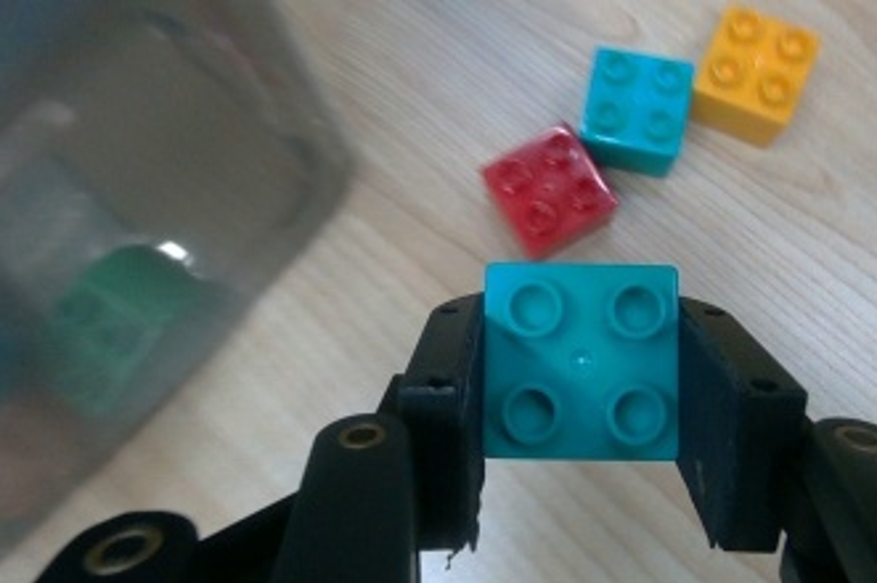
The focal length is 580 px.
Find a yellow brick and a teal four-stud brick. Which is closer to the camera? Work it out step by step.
Yellow brick: pixel (759, 59), depth ≈ 17.8 cm
Teal four-stud brick: pixel (578, 319), depth ≈ 9.7 cm
Comparison: 9.7 < 17.8
Answer: teal four-stud brick
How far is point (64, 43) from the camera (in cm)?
20.9
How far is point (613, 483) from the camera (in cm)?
18.1
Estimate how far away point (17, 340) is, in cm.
16.4
